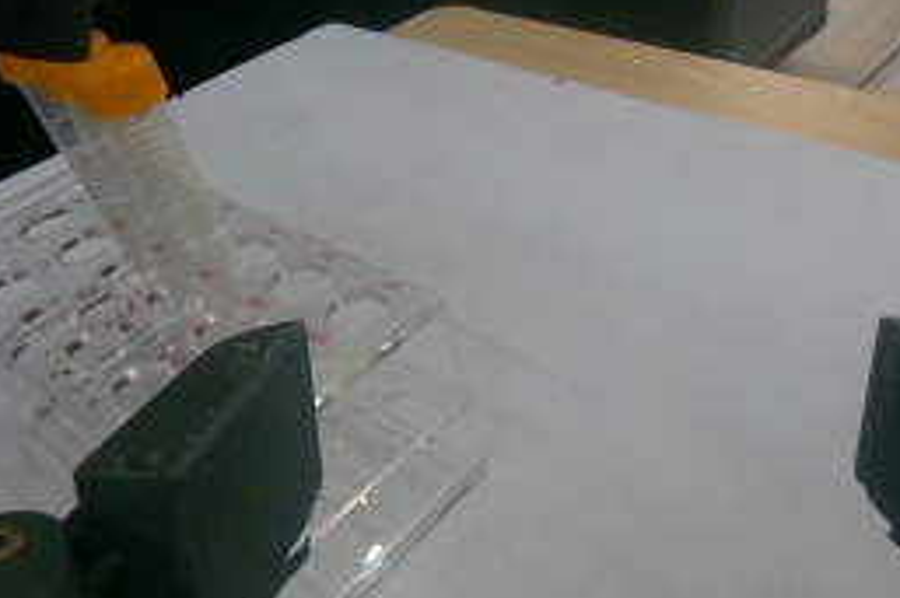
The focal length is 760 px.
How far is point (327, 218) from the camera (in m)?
0.350
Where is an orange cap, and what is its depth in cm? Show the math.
Pixel: (120, 85)
Endpoints: (80, 103), (155, 65)
Size in the image = √((155 - 80)² + (103 - 65)²) = 84 px
Real size ≈ 2.1 cm
Depth = focal length × real size / size in the image = 760 × 2.1 / 84 = 19.0 cm
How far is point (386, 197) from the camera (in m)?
0.357
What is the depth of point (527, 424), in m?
0.251
